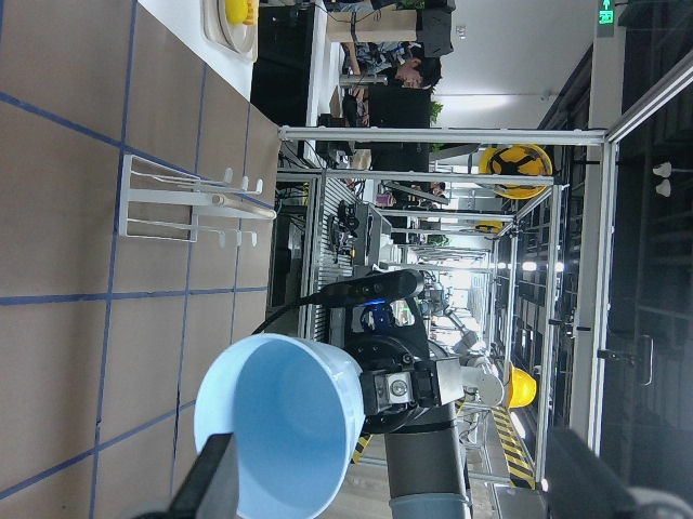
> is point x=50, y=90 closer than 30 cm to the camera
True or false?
False
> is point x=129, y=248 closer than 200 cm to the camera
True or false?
True
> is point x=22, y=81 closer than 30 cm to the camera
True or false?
False
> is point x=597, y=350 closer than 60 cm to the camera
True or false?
False
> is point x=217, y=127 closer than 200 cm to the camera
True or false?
True
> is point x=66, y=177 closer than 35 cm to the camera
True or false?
False
